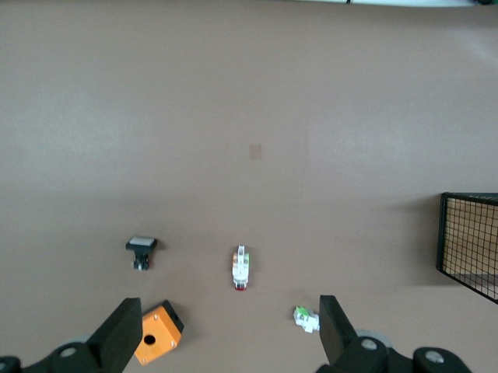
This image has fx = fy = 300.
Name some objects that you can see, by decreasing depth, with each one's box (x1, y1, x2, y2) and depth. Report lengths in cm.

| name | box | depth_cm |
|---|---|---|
| black plastic part | [162, 300, 184, 333] | 59.6 |
| white toy car | [293, 306, 320, 333] | 57.4 |
| white toy car | [233, 245, 249, 291] | 56.7 |
| black plastic part | [125, 239, 157, 270] | 56.7 |
| black wire mesh basket | [437, 193, 498, 304] | 55.1 |
| orange block | [135, 301, 184, 365] | 54.6 |

